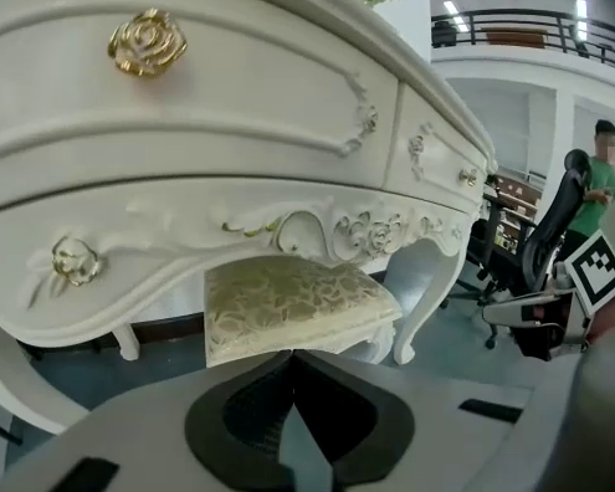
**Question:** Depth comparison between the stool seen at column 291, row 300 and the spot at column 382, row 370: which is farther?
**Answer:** the stool seen at column 291, row 300

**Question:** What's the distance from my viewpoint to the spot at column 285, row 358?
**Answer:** 89 millimeters

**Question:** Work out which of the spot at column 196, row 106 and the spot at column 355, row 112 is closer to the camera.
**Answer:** the spot at column 196, row 106

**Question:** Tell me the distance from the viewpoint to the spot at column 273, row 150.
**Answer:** 106 millimeters

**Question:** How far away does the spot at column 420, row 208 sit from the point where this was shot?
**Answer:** 225 millimeters

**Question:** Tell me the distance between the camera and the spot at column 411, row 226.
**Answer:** 228 millimeters

